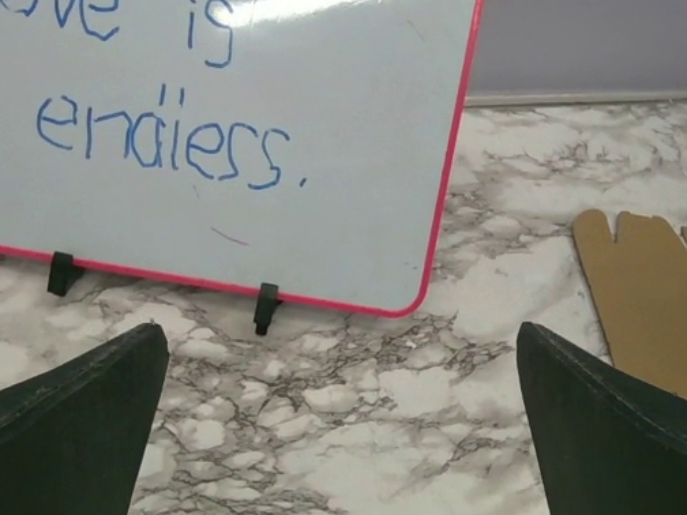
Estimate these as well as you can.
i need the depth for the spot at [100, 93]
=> About 0.431 m.
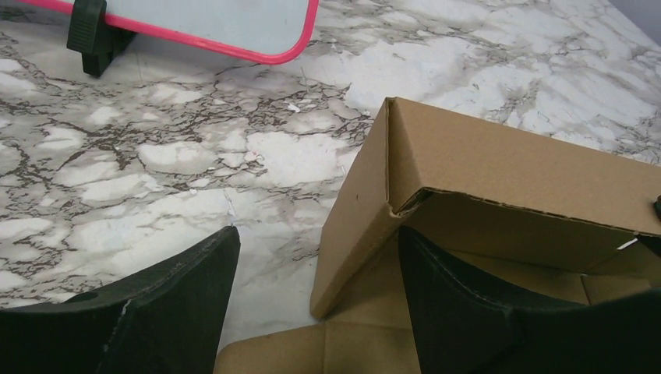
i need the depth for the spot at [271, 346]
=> About 0.149 m.
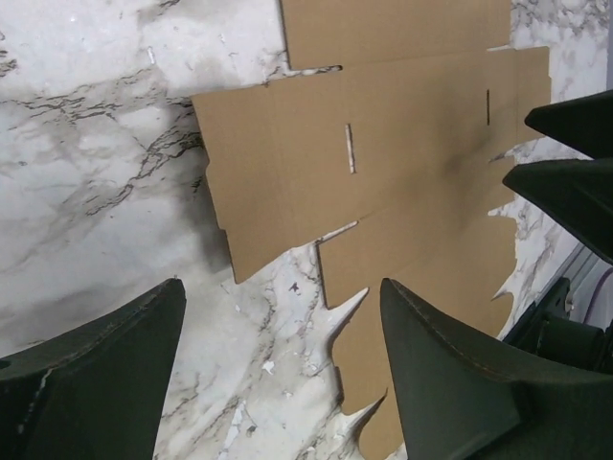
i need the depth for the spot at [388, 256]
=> About 0.292 m.
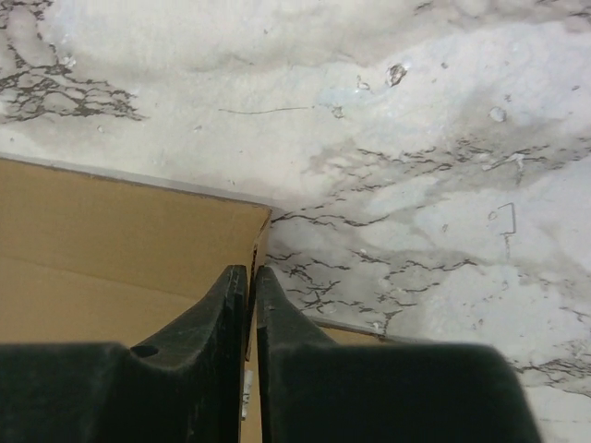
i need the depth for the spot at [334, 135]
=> About 0.161 m.
